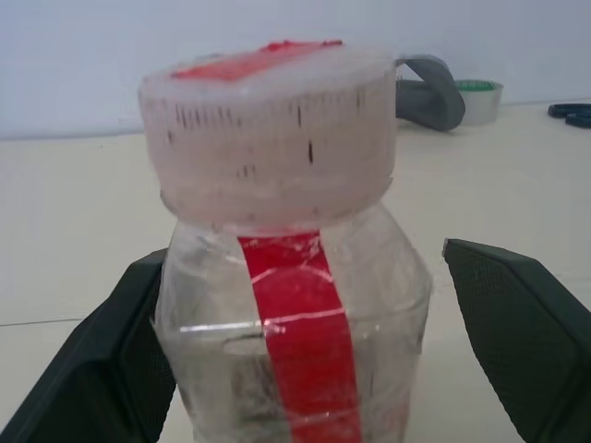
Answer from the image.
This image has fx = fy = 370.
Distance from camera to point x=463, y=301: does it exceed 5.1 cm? Yes
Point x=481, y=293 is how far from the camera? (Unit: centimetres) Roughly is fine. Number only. 8
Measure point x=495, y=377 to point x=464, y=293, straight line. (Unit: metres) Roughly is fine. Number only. 0.02
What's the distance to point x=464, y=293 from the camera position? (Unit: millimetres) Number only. 90
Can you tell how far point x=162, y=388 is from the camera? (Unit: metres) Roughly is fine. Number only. 0.07
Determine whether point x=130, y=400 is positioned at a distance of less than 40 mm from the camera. No
